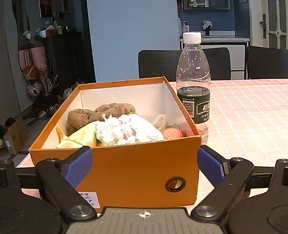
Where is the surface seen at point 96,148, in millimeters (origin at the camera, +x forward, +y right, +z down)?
(235, -53, 36)

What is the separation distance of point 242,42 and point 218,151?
2015 millimetres

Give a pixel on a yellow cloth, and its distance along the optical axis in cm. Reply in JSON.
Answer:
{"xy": [78, 139], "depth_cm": 29.8}

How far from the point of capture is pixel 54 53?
279.4cm

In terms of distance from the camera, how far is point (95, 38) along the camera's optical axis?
2061 millimetres

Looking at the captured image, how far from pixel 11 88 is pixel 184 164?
2.707m

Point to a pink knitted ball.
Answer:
(173,133)

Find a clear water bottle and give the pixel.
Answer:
(193, 90)

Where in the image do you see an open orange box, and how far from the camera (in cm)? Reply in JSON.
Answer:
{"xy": [132, 159], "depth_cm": 24.3}

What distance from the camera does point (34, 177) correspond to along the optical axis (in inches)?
3.65

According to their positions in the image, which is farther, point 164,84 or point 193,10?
point 193,10

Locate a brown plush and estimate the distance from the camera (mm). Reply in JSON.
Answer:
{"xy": [87, 114], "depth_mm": 384}

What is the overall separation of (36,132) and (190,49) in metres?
2.213

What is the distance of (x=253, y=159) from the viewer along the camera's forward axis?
35.7 cm

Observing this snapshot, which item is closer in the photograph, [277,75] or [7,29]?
[277,75]

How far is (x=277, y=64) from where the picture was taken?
2.754 feet

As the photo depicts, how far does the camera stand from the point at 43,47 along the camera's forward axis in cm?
270.6

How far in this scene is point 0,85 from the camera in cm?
209.7

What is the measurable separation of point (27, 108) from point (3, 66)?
698 millimetres

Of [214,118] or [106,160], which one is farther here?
[214,118]

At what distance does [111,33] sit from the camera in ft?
6.632

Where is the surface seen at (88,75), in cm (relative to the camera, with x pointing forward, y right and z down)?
(379.9, -102.5, -76.0)
